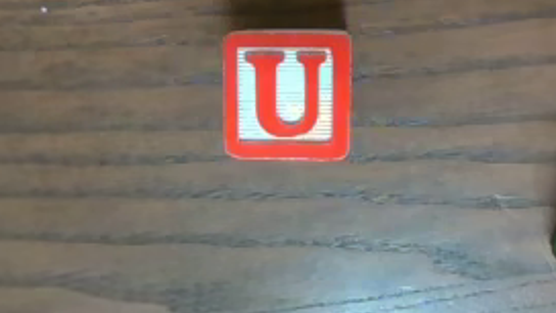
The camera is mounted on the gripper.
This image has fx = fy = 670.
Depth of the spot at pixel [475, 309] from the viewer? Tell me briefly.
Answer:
The spot at pixel [475, 309] sits 7.7 in from the camera.
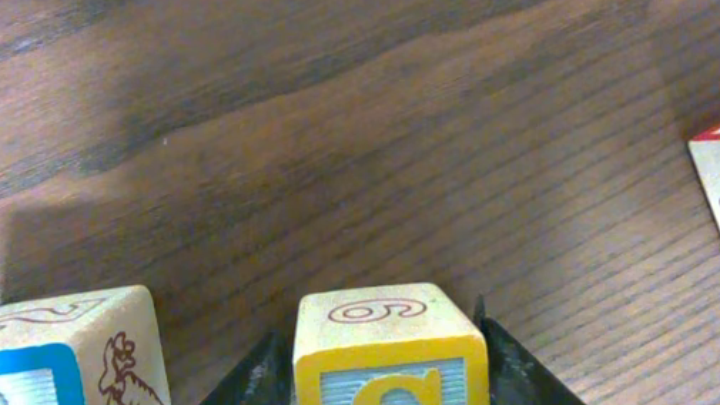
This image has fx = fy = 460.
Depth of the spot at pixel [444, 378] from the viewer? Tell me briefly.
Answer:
The spot at pixel [444, 378] sits 2.9 in from the camera.
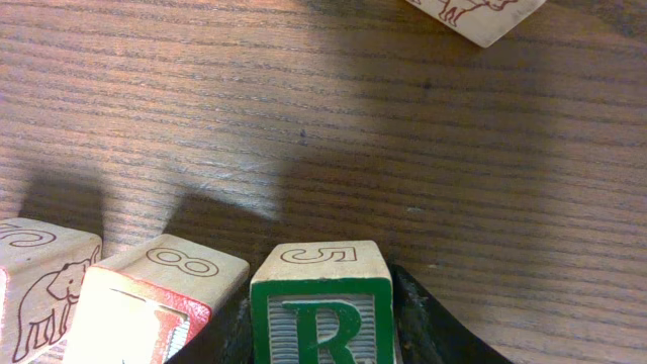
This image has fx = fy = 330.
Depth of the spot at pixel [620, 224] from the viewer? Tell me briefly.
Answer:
The spot at pixel [620, 224] sits 3.6 in from the camera.
